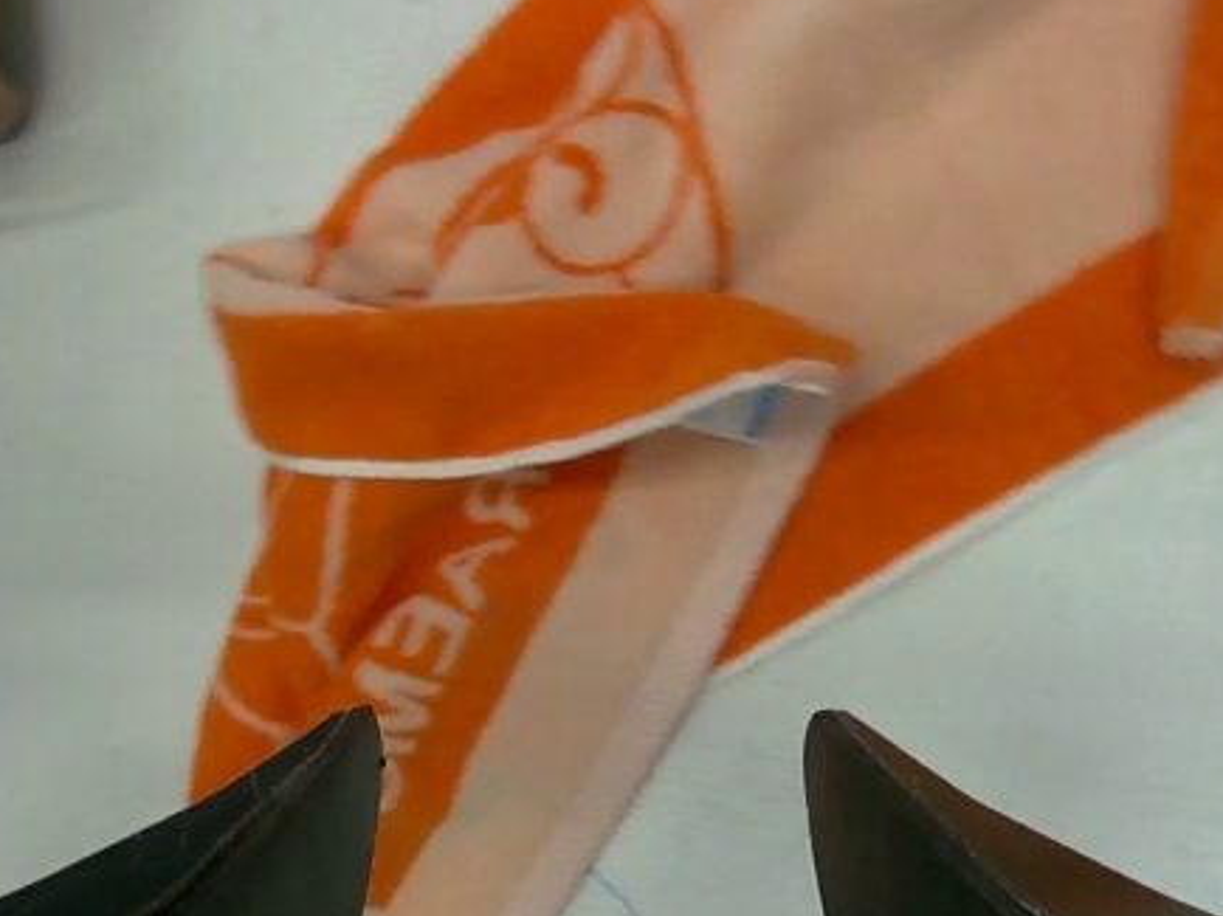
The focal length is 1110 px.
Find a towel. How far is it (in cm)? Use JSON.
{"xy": [807, 221], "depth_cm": 33.7}
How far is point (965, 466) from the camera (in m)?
0.32
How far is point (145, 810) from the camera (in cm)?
44.2
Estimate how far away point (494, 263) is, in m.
0.34
